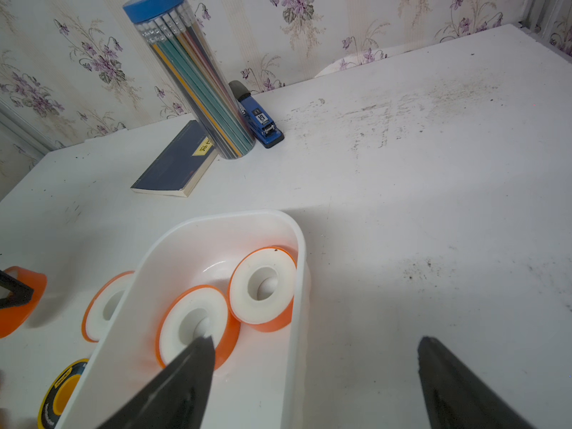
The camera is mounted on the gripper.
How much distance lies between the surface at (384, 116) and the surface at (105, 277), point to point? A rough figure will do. about 0.45 m
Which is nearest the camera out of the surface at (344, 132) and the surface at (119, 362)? the surface at (119, 362)
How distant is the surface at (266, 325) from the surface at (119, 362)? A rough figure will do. about 0.12 m
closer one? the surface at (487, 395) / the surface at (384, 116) the surface at (487, 395)
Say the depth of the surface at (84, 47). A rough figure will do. about 0.56 m
